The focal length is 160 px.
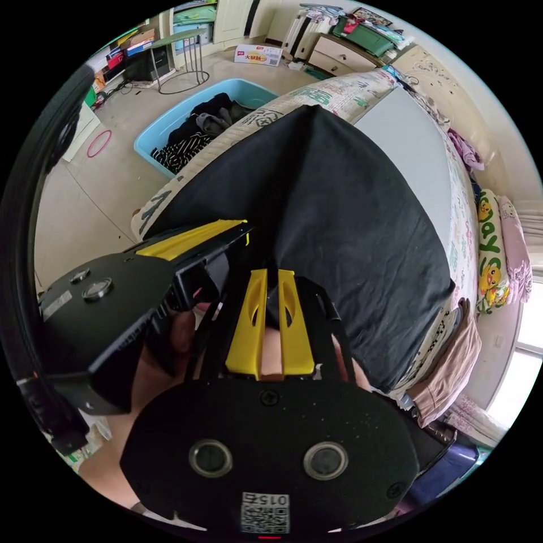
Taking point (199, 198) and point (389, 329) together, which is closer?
point (199, 198)

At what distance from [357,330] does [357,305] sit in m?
0.046

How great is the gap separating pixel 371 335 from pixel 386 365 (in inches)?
4.21

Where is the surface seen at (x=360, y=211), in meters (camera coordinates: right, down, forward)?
(0.152, -0.106, 0.221)

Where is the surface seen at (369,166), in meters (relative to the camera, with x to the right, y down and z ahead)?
(0.194, -0.211, 0.220)

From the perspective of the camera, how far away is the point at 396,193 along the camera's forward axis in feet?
0.762

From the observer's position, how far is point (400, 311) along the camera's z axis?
0.843ft

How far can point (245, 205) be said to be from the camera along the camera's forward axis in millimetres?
194

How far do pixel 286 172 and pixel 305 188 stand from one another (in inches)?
1.59

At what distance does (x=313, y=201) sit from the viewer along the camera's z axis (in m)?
0.198

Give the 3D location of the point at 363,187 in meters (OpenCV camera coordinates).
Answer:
(0.166, -0.155, 0.220)

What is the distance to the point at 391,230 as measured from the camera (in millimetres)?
238

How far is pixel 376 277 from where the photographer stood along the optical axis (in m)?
0.239

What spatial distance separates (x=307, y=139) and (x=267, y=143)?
0.226 feet

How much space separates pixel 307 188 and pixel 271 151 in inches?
3.38

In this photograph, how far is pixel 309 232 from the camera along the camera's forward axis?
20.2 centimetres

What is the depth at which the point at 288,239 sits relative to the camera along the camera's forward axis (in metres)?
0.191

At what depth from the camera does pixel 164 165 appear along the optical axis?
18.21 inches

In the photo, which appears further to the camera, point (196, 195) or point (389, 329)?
point (389, 329)
